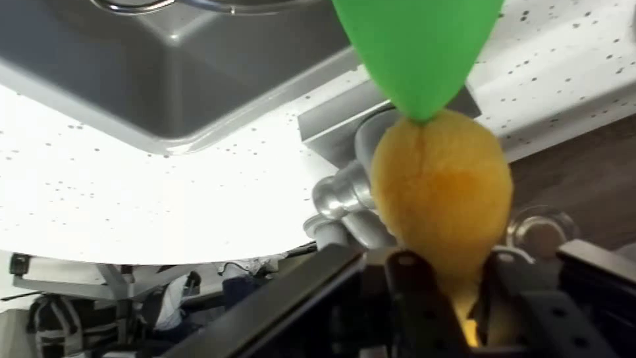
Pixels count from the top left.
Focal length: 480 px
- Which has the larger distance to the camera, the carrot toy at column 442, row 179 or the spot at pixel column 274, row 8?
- the spot at pixel column 274, row 8
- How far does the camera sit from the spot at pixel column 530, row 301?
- approximately 9.9 centimetres
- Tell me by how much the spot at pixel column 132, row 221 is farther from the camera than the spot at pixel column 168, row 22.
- approximately 8.2 centimetres
